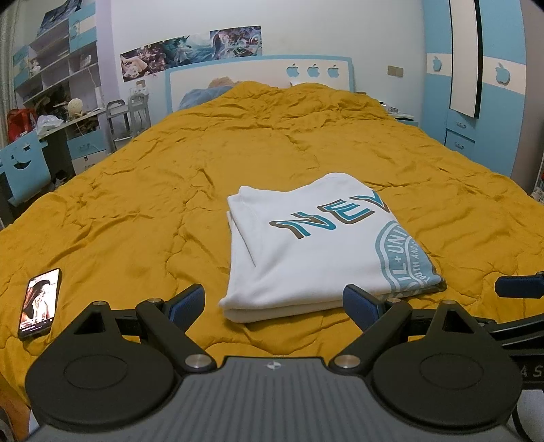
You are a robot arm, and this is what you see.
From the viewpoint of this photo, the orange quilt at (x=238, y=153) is 80 centimeters away.
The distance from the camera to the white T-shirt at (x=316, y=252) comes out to 29 centimeters.
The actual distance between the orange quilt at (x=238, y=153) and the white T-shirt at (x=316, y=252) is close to 60 centimeters.
